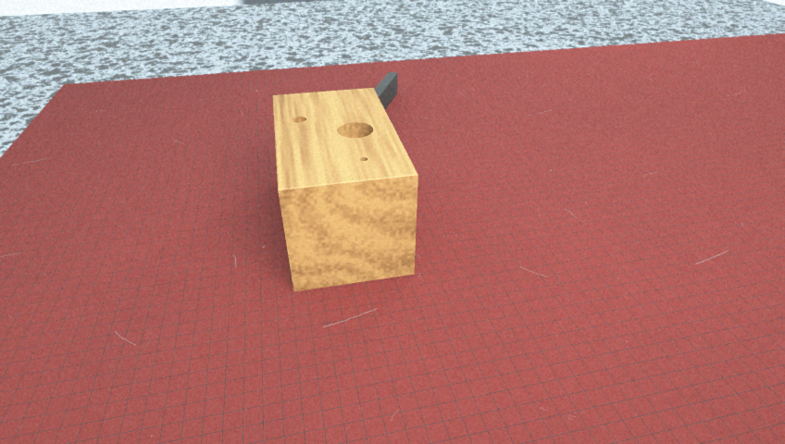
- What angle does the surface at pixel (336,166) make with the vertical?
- Roughly 90 deg
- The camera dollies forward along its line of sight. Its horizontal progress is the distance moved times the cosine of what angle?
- Roughly 36 deg
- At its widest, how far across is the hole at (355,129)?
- Roughly 0.02 metres
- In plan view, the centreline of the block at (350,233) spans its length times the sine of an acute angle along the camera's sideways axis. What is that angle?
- Roughly 13 deg
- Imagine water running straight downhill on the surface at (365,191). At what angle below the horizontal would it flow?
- Roughly 90 deg
